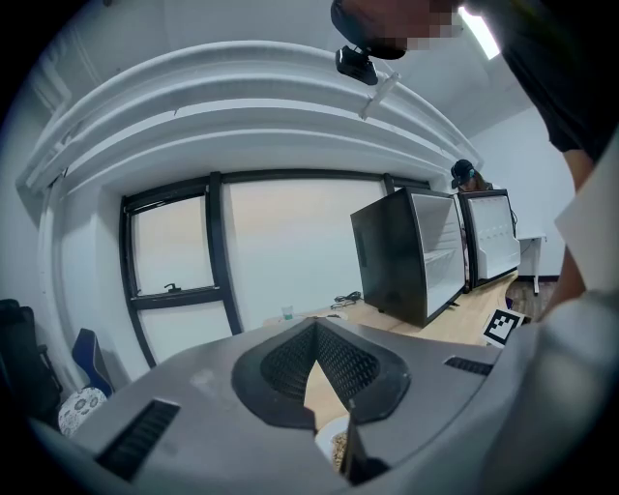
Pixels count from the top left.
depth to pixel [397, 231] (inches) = 18
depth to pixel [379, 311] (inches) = 24
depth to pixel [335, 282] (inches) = 47
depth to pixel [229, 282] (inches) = 36
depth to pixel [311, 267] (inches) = 45
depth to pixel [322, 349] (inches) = 4
